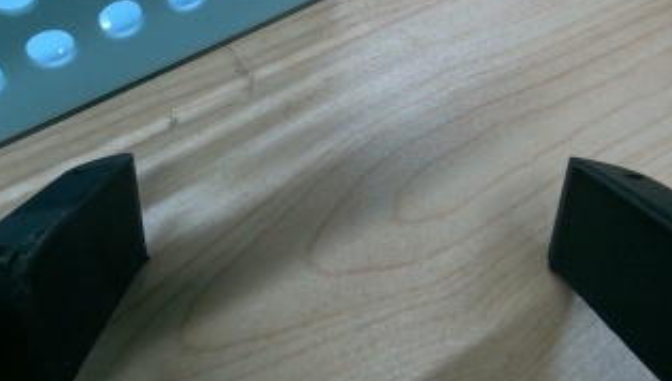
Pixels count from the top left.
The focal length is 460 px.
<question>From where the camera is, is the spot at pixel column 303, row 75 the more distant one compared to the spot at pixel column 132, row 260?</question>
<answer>Yes</answer>
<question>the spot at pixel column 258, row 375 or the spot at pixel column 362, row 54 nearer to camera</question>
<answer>spot at pixel column 258, row 375</answer>
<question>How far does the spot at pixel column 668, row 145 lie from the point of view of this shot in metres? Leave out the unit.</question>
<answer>0.117</answer>
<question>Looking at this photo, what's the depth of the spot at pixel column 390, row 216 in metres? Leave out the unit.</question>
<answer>0.105</answer>
